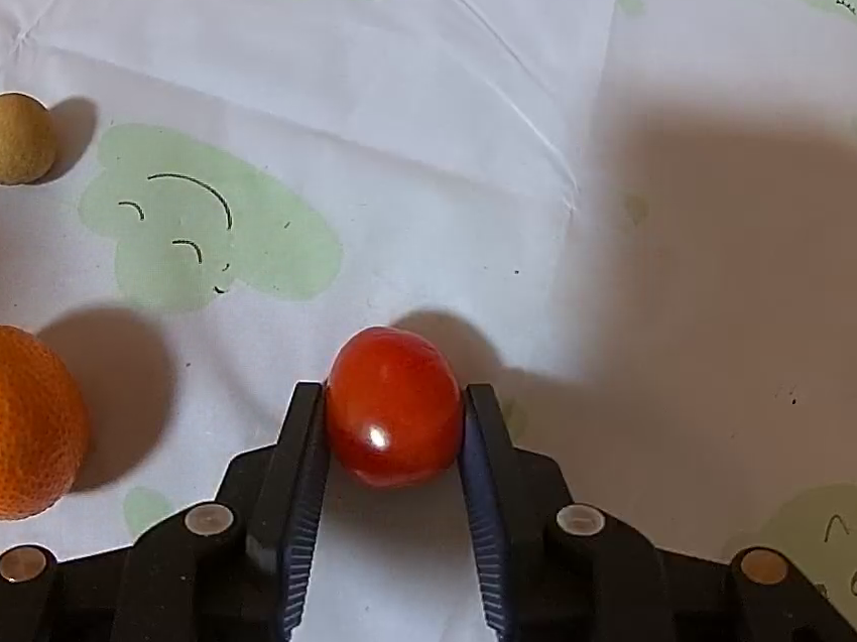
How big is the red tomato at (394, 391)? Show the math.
True span ~ 3.0 cm
Opposite edges: (394, 329), (394, 486)
Span in the image = 486 - 329 = 157 px
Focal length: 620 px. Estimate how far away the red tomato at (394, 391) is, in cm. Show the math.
Depth = focal length * true span / span in the image = 620 * 3.0 / 157 = 11.8 cm
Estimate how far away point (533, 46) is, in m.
0.166
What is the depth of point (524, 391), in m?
0.129
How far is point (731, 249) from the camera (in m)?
0.144
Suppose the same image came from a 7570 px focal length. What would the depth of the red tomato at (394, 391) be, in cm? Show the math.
Depth = focal length * true span / span in the image = 7570 * 3.0 / 157 = 144.6 cm
